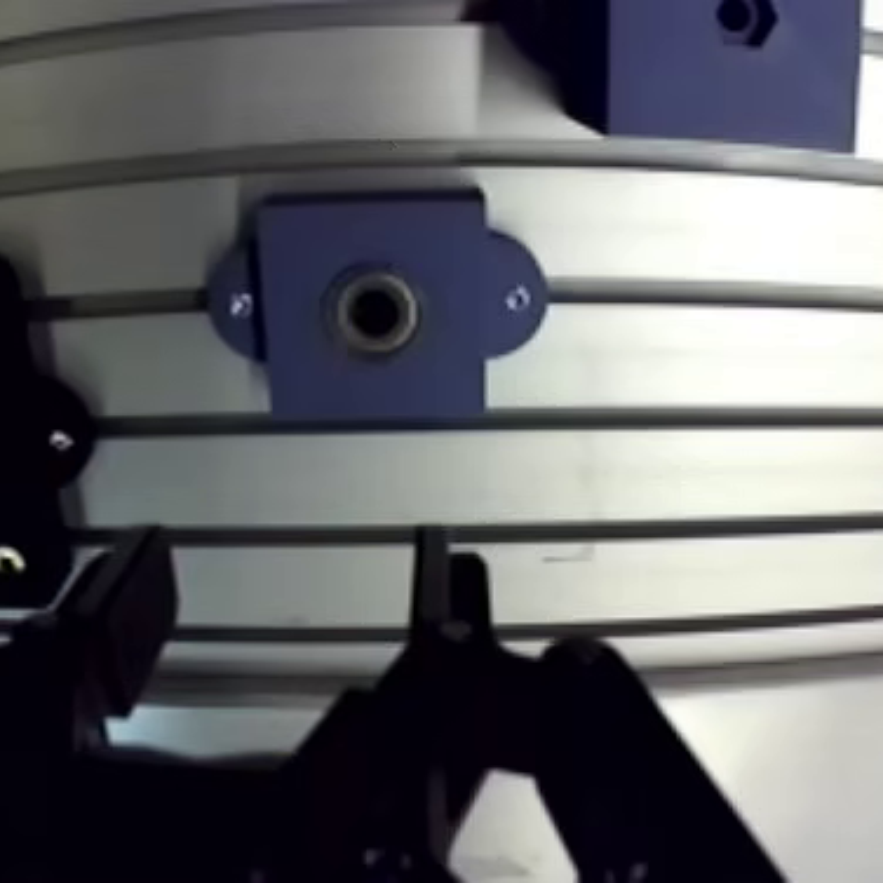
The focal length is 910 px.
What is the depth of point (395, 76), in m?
0.283
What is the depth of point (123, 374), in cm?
32.8
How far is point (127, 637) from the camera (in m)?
0.144
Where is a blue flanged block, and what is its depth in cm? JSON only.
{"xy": [374, 292], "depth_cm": 29.3}
